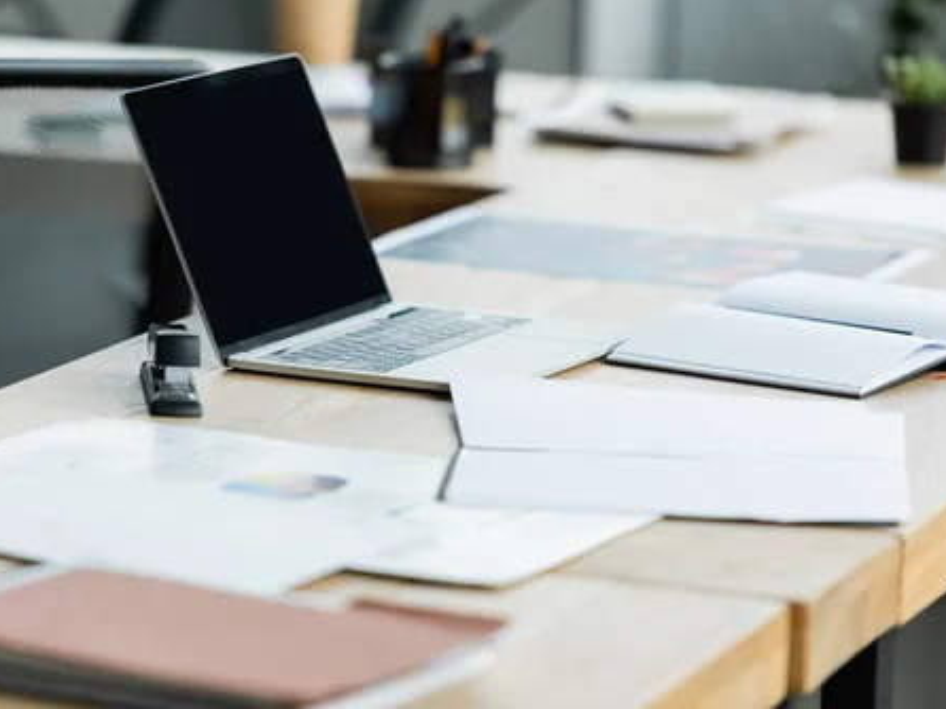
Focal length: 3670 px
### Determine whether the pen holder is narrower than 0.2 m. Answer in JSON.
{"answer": true}

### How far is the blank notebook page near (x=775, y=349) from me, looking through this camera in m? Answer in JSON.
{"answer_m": 2.26}

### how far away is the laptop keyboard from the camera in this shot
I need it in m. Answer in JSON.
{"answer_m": 2.29}

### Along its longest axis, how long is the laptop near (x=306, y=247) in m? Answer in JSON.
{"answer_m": 0.32}

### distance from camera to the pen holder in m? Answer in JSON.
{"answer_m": 3.00}

